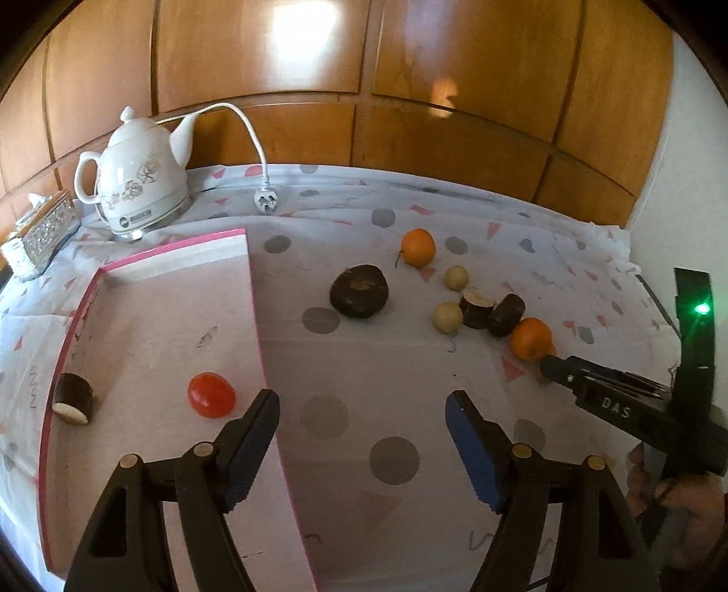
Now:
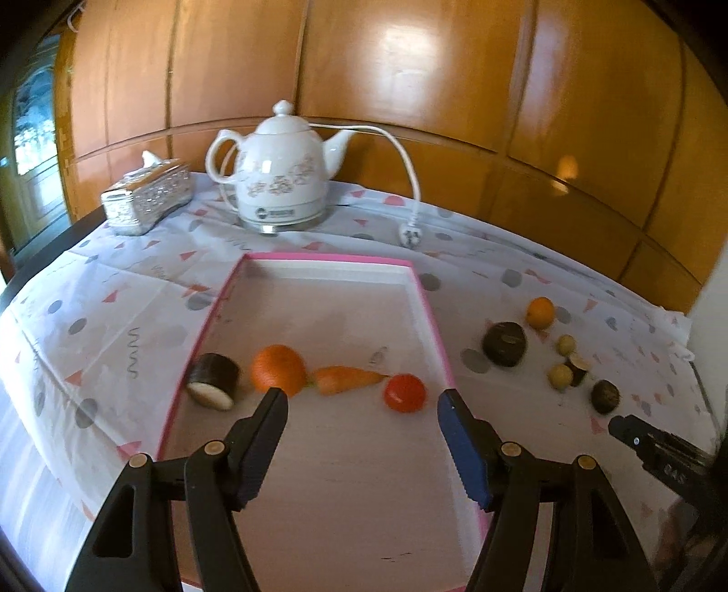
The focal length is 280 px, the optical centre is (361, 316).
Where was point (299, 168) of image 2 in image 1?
[146, 168]
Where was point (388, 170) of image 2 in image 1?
[247, 142]
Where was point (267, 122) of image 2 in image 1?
[117, 132]
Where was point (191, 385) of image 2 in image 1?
[53, 407]
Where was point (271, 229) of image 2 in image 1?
[140, 233]
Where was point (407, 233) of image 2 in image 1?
[262, 200]
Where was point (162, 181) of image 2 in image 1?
[47, 218]
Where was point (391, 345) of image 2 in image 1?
[222, 323]
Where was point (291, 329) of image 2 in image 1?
[135, 331]
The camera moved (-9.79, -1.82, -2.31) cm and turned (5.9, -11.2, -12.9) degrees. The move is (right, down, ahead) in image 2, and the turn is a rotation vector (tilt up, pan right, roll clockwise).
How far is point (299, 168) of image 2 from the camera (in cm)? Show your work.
Same point in image 1: (146, 168)
Lens distortion: too large to triangulate
Depth by eye: about 33.9 cm
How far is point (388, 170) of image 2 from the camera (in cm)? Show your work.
Same point in image 1: (247, 142)
Lens distortion: too large to triangulate
Depth by eye: about 46.3 cm
